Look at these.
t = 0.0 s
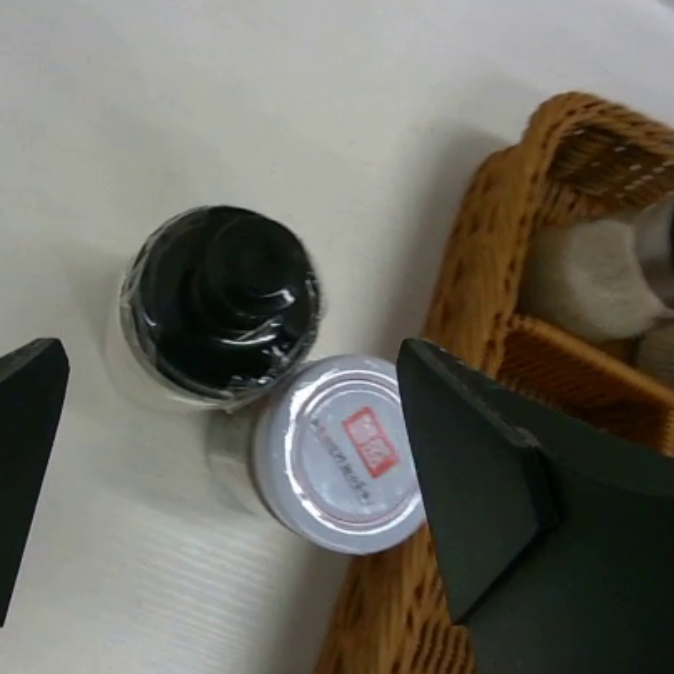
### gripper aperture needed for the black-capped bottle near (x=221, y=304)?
approx. 5.7 cm

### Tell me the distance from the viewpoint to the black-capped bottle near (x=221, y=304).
approx. 16.1 cm

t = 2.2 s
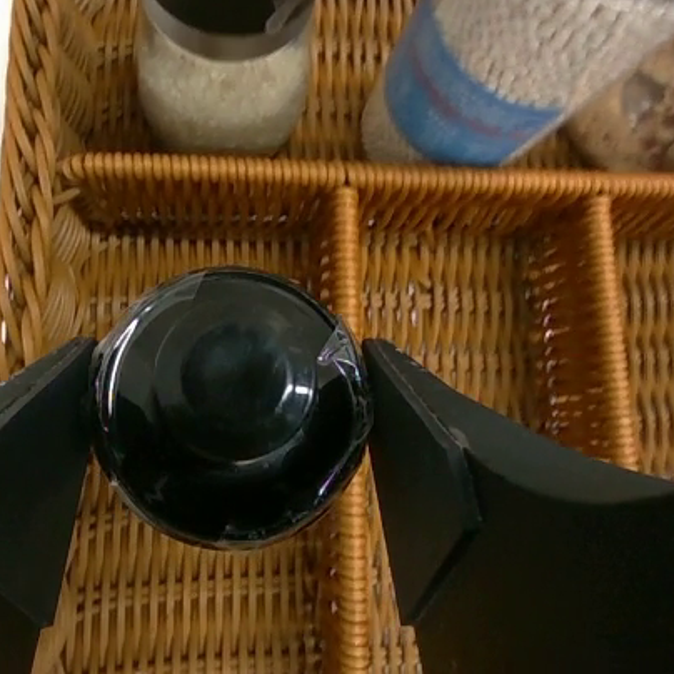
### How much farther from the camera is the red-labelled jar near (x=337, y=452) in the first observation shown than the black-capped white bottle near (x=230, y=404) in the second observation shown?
8.4 cm

